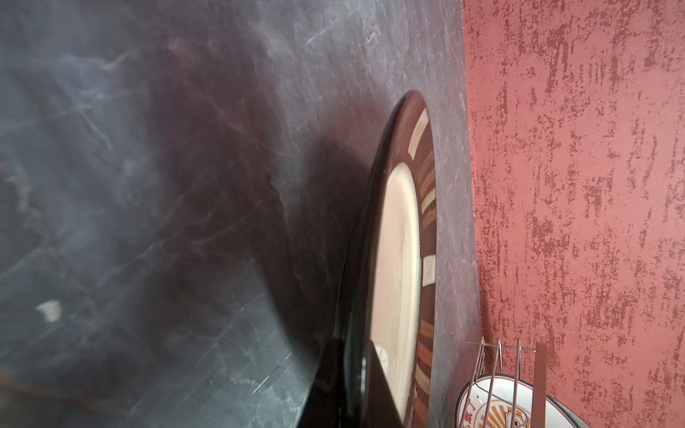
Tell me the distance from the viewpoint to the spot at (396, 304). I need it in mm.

184 millimetres.

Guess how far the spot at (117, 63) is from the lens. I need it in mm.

83 millimetres.

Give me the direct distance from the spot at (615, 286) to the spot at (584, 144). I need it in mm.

227 millimetres.

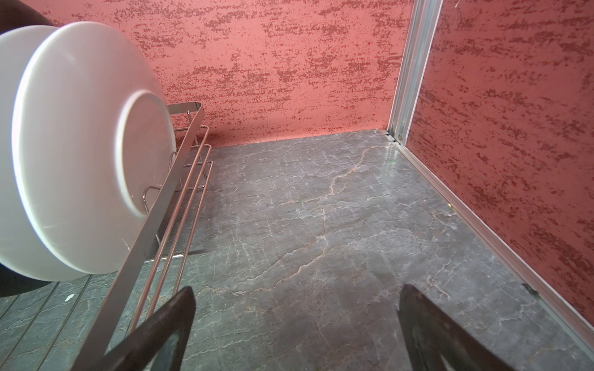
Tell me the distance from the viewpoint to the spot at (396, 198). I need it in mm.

290 millimetres.

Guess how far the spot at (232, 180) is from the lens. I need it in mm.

348 millimetres.

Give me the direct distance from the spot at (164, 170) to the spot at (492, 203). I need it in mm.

428 millimetres.

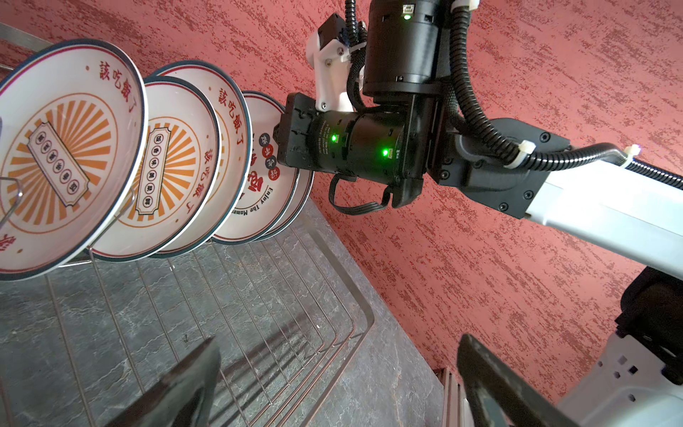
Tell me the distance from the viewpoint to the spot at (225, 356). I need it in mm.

271 millimetres.

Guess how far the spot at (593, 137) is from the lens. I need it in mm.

510 millimetres.

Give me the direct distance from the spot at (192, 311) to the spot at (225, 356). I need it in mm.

61 millimetres.

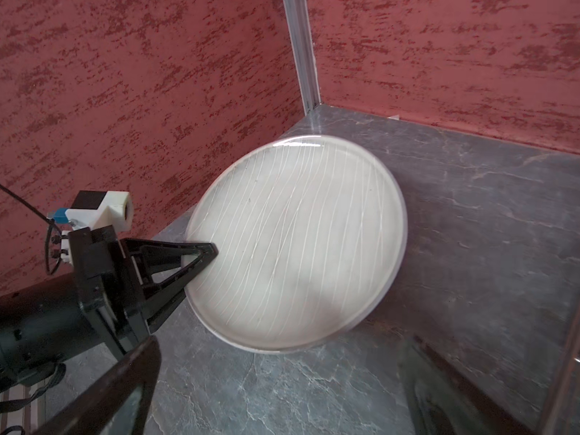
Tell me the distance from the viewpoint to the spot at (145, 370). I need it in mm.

86 millimetres.

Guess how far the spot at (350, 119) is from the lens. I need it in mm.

549 millimetres.

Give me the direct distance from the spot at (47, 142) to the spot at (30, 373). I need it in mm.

344 millimetres.

